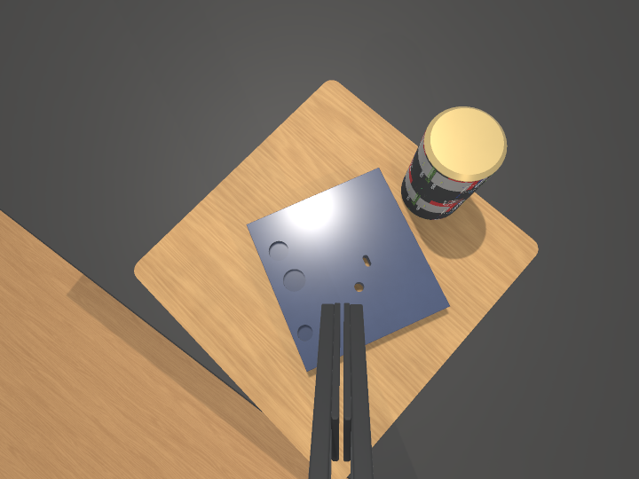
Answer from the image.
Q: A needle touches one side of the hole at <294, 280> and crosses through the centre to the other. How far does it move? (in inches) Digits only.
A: 0.9
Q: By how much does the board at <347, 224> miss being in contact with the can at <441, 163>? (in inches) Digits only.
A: 0.4
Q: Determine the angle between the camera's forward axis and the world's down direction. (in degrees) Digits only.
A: 13
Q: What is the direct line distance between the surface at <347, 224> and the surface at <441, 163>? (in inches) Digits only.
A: 5.1
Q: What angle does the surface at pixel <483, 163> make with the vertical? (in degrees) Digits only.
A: 90
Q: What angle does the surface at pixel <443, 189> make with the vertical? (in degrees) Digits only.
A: 0
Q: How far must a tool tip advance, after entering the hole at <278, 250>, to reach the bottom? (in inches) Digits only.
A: 0.2
